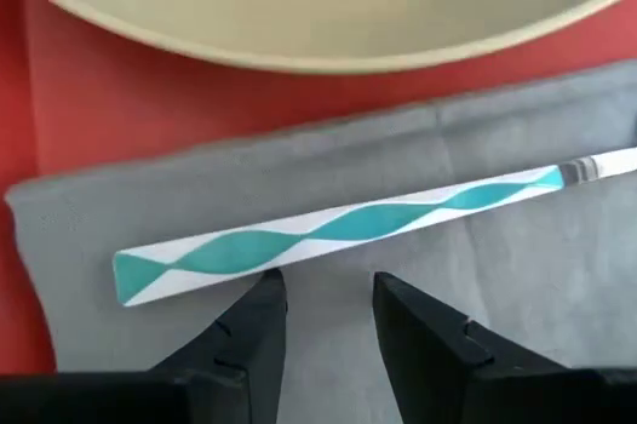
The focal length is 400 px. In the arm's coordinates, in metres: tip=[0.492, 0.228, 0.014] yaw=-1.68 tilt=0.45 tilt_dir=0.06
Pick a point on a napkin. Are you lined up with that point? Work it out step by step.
Napkin: pixel (509, 316)
Spot straight below the gripper: (334, 285)
Offset right in the picture ≈ 0.050 m
Offset up in the picture ≈ -0.009 m
Picture right, in the arm's axes = (cos(yaw), sin(yaw)) = (cos(-1.68), sin(-1.68)) = (-0.109, -0.994)
Picture up, in the arm's axes = (-sin(yaw), cos(yaw)) = (0.994, -0.109)
Move = offset right × picture right + offset up × picture up = 0.050 × (-0.109, -0.994) + (-0.009) × (0.994, -0.109) = (-0.014, -0.049) m
New position = tip + move = (0.492, 0.228) + (-0.014, -0.049) = (0.478, 0.179) m
Distance to move = √((-0.014)² + (-0.049)²) = 0.051 m
Lined up (within 0.02 m)? 0.051 ≥ 0.02, so no
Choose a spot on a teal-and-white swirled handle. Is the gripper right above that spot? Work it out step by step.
Teal-and-white swirled handle: pixel (326, 236)
Spot straight below the gripper: (334, 285)
Offset right in the picture ≈ -0.003 m
Offset up in the picture ≈ 0.014 m
Picture right, in the arm's axes = (cos(yaw), sin(yaw)) = (cos(-1.68), sin(-1.68)) = (-0.109, -0.994)
Picture up, in the arm's axes = (-sin(yaw), cos(yaw)) = (0.994, -0.109)
Move = offset right × picture right + offset up × picture up = -0.003 × (-0.109, -0.994) + 0.014 × (0.994, -0.109) = (0.014, 0.001) m
New position = tip + move = (0.492, 0.228) + (0.014, 0.001) = (0.506, 0.229) m
Distance to move = √(0.014² + 0.001²) = 0.014 m
Lined up (within 0.02 m)? 0.014 < 0.02, so yes
